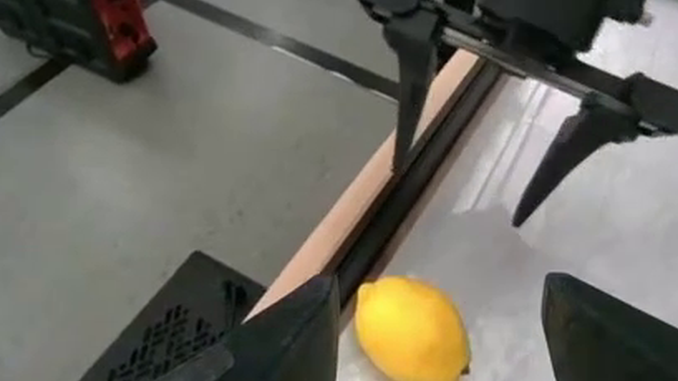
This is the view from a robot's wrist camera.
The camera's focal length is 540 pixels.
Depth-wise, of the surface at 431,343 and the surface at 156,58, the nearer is the surface at 431,343.
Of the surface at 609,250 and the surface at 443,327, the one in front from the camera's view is the surface at 443,327.
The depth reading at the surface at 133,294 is 49.4 inches.
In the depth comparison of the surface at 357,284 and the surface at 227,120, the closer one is the surface at 357,284.
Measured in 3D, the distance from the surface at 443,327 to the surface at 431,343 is 0.4 inches.
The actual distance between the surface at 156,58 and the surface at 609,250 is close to 64.0 inches.
